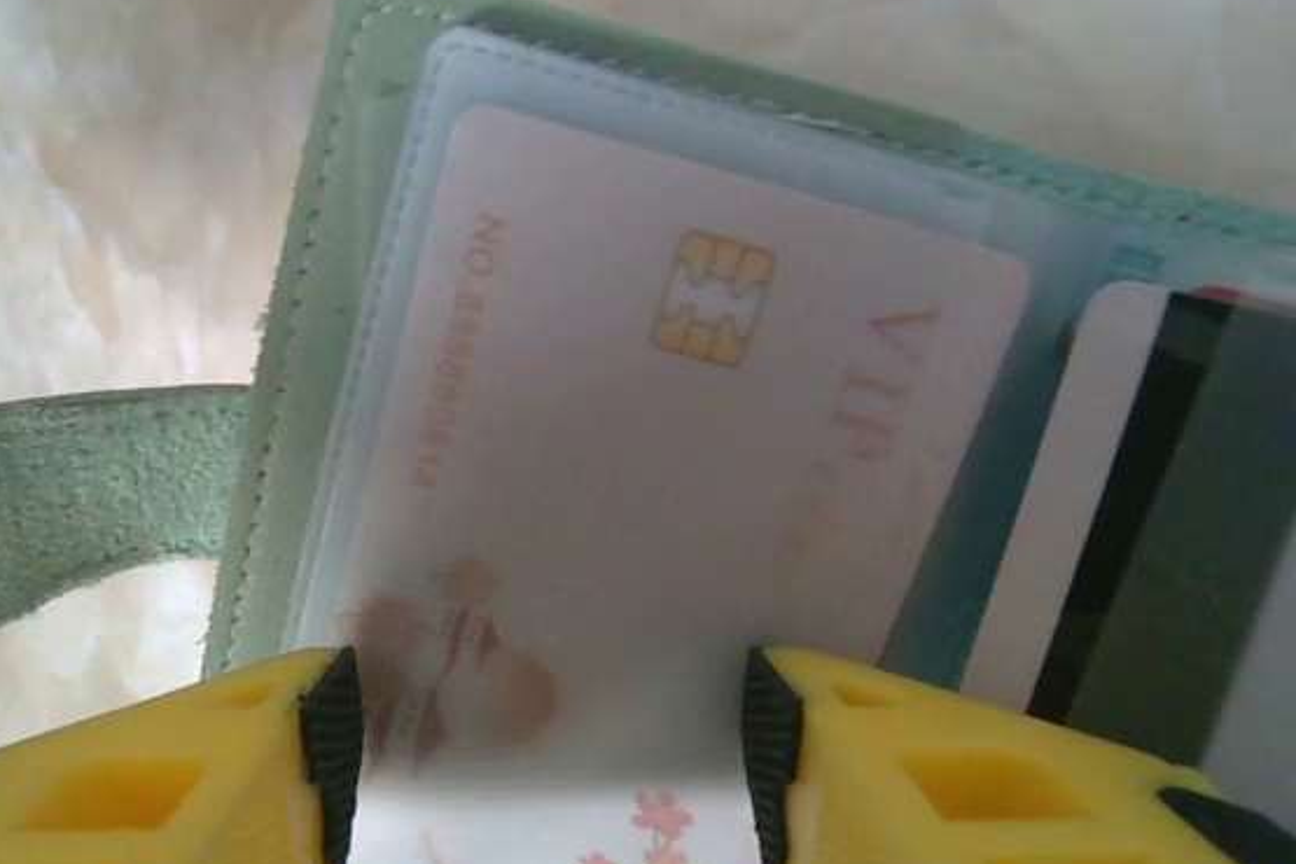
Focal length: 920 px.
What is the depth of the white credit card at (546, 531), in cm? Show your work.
True size ≈ 5.2 cm
Edges: (363, 477), (887, 632)
Apparent size = sqrt((887 - 363)^2 + (632 - 477)^2) = 546 px
Distance = focal length * true size / apparent size = 920 * 5.2 / 546 = 8.8 cm
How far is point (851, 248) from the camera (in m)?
0.08
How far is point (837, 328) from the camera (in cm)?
8.2
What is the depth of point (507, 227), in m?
0.08
